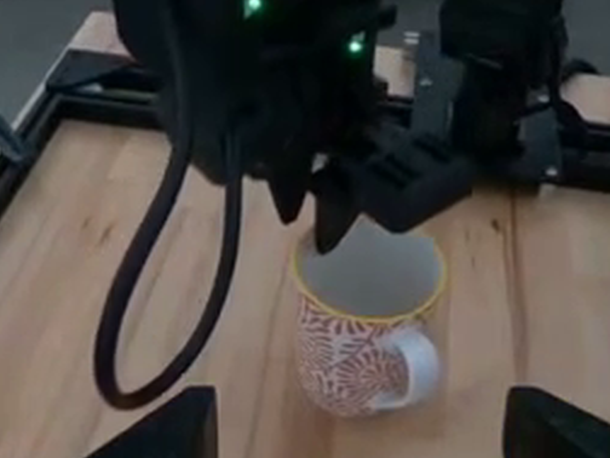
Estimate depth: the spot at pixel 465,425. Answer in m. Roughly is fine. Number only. 0.48
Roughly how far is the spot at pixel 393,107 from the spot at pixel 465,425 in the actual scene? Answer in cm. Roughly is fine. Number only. 32
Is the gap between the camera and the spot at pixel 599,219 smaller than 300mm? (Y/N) N.
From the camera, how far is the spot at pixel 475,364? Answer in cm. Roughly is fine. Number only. 52
